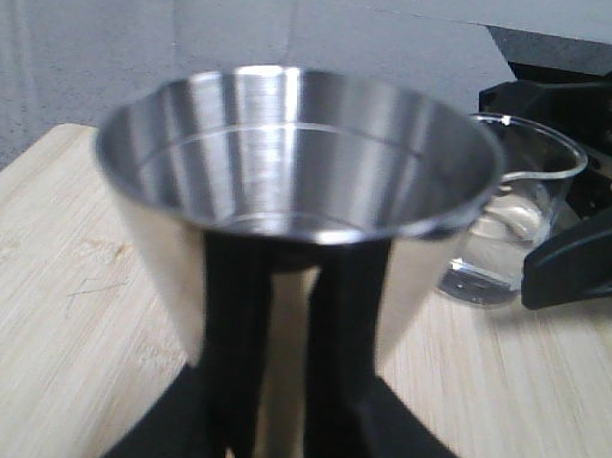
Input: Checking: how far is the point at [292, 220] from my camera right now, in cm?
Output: The z-distance from the camera to the point at [292, 220] is 10.8 centimeters.
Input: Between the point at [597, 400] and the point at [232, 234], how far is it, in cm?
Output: Measured in 3D, the distance from the point at [232, 234] to the point at [597, 400] is 18.4 centimeters.
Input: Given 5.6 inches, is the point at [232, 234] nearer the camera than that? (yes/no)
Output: yes
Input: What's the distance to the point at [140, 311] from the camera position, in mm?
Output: The range from the camera to the point at [140, 311] is 205 millimeters.
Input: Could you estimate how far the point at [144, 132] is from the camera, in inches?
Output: The point at [144, 132] has a depth from the camera of 3.7 inches.
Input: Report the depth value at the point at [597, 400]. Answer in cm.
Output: The camera is separated from the point at [597, 400] by 20.2 centimeters.
